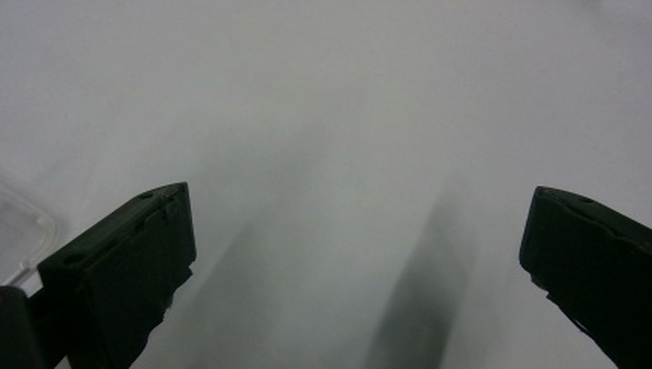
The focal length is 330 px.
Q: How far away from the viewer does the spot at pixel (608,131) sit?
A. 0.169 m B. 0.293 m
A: A. 0.169 m
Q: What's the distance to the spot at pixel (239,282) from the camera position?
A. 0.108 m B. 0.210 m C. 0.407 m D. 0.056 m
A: A. 0.108 m
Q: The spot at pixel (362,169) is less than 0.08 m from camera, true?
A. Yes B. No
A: B. No
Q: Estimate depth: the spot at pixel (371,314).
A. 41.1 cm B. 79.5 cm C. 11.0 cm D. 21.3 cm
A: C. 11.0 cm
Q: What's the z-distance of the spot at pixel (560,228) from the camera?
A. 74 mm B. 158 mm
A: A. 74 mm
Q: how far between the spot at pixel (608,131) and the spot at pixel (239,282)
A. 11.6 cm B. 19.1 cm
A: B. 19.1 cm
